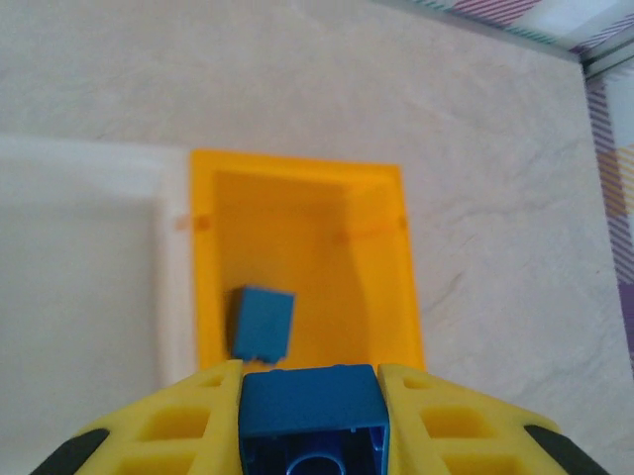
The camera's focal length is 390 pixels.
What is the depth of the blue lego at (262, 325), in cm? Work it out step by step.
True size: about 3.9 cm
Edge pixels: (258, 359), (267, 289)
Size in pixels = sqrt((267 - 258)^2 + (359 - 289)^2) = 71 px
Distance from the camera = focal length * true size / size in pixels = 390 * 3.9 / 71 = 21.4 cm
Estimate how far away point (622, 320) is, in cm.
43.2
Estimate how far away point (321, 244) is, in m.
0.281
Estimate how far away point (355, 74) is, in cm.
32.1
